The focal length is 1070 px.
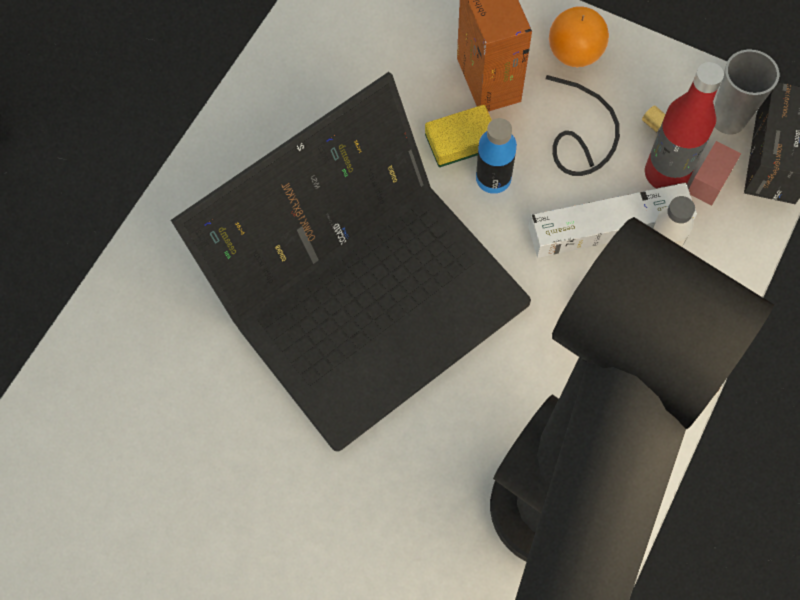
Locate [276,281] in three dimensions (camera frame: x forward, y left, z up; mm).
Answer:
(1340, 154, 23)

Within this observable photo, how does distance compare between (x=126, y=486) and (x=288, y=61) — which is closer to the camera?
(x=126, y=486)

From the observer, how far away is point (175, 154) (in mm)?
1448

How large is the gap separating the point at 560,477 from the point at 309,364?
1.911 ft

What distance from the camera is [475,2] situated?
1.333m

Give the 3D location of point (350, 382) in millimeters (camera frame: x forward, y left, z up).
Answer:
(1311, 61, -101)

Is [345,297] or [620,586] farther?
[345,297]

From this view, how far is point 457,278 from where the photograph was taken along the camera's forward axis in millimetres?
1359

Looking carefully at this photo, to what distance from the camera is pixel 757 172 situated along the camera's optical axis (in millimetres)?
1353

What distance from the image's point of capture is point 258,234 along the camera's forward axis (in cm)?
128.1

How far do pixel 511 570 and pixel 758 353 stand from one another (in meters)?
1.082

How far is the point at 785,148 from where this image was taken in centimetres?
134.5

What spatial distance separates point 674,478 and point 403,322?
376 millimetres

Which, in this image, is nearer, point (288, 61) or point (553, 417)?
point (553, 417)

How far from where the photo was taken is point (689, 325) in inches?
28.16

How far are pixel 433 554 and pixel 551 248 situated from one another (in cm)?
40.9

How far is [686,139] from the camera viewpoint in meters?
1.287
